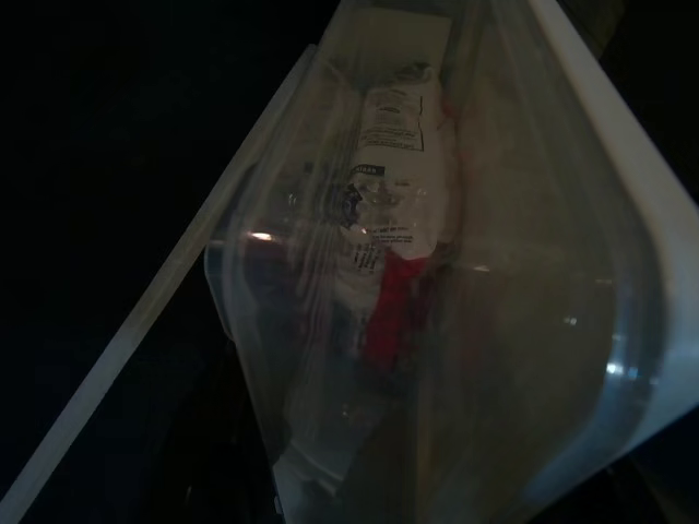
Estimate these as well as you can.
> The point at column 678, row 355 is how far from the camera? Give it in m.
0.084
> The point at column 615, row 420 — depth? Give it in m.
0.090
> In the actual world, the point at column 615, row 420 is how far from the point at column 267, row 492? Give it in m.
0.070
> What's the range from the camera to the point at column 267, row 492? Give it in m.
0.076
